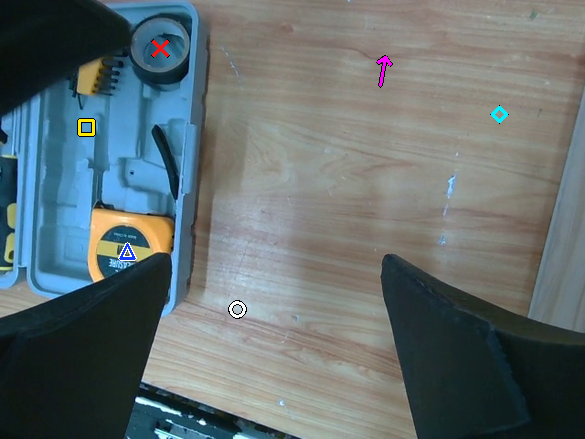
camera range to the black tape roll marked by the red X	9.2 inches.
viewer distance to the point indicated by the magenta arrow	8.5 inches.
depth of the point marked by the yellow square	10.1 inches.
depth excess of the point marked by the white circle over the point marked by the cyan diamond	1.5 inches.
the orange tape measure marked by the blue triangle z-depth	9.0 inches.
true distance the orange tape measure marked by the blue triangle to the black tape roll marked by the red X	5.3 inches.
